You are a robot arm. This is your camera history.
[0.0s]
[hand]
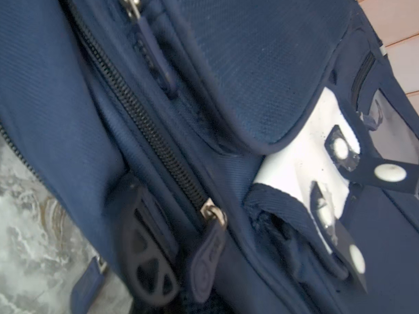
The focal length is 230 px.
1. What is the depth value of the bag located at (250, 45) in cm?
11.3 cm.
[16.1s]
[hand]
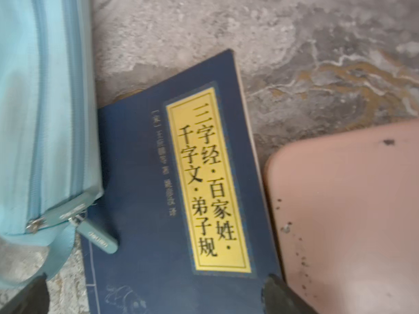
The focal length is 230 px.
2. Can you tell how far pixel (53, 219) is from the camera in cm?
11.9 cm.
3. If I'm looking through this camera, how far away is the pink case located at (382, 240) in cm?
11.4 cm.
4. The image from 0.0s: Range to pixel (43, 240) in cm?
9.3 cm.
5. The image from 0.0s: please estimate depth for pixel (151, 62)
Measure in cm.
7.8 cm.
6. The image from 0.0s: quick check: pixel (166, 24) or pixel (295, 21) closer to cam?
Pixel (166, 24).
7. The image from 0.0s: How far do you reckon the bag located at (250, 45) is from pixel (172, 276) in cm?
9.8 cm.
